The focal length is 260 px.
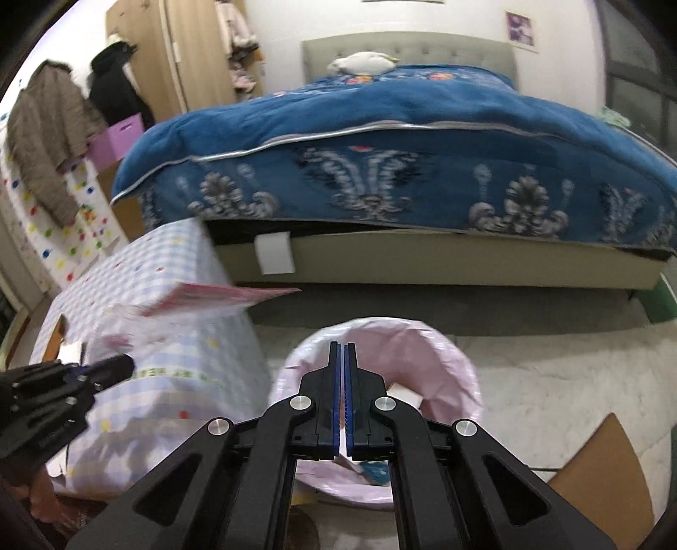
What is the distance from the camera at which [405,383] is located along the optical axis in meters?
0.439

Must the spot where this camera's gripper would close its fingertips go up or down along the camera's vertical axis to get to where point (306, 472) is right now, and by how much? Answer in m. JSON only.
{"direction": "down", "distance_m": 0.175}

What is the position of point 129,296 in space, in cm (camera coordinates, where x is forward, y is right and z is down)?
(27.4, -29.5, 1.2)

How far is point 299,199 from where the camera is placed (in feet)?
1.509

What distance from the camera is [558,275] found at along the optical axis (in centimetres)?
49.9

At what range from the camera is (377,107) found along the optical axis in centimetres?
32.5

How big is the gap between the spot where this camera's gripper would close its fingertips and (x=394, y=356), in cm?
30.5

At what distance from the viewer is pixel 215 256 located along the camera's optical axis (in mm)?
507

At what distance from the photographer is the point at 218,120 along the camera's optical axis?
37.3 cm

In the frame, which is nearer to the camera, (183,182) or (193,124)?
(193,124)

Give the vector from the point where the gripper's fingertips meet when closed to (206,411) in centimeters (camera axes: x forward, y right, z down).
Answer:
(6.9, -12.6, 7.7)

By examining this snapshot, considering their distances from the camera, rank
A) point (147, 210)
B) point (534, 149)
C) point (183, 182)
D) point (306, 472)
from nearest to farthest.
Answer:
point (306, 472)
point (534, 149)
point (183, 182)
point (147, 210)

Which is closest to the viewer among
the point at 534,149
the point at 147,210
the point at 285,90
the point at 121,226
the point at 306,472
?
the point at 306,472

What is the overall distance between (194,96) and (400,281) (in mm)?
1636

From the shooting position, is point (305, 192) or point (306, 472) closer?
point (306, 472)

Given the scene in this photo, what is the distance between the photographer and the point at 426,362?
37.1 centimetres

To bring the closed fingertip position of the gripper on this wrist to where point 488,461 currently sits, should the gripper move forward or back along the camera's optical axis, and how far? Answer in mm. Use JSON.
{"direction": "back", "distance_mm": 78}

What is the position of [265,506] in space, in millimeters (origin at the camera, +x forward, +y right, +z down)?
(39, -16, 46)

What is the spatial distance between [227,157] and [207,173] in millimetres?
84

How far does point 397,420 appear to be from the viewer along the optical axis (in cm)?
7.0

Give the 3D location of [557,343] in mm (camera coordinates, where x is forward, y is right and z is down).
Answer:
(556, 630, 162)

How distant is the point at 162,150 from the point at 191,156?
0.078 meters

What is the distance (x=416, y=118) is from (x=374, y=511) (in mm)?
704

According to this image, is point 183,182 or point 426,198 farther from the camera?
point 183,182

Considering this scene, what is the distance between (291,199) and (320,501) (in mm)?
611

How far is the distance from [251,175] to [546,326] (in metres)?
0.863

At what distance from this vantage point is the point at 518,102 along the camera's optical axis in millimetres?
267
